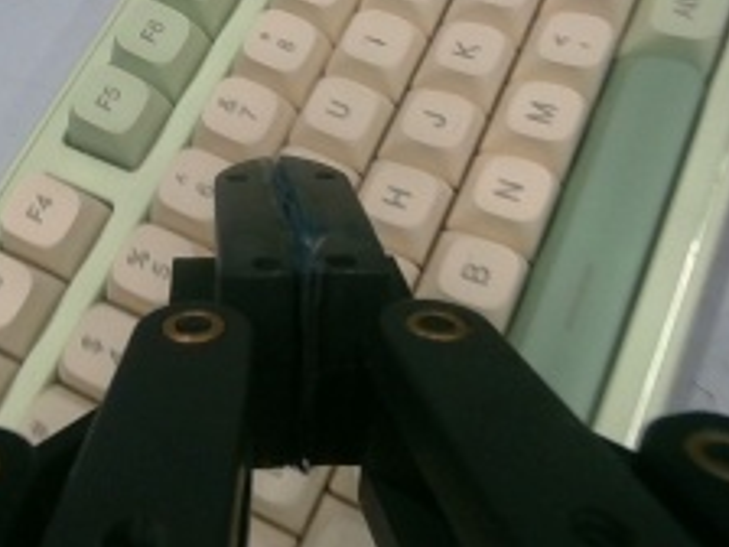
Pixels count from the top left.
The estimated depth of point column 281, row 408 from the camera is 88 millimeters.
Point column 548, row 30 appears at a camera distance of 157 millimeters.
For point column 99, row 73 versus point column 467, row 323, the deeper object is point column 99, row 73.
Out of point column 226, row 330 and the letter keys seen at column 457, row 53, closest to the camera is point column 226, row 330.
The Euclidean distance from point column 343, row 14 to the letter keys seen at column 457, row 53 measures 27 millimeters.
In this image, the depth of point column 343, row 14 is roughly 159 millimeters.
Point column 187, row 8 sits 156 millimeters from the camera.
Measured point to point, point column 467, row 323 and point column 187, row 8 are 112 millimeters apart.
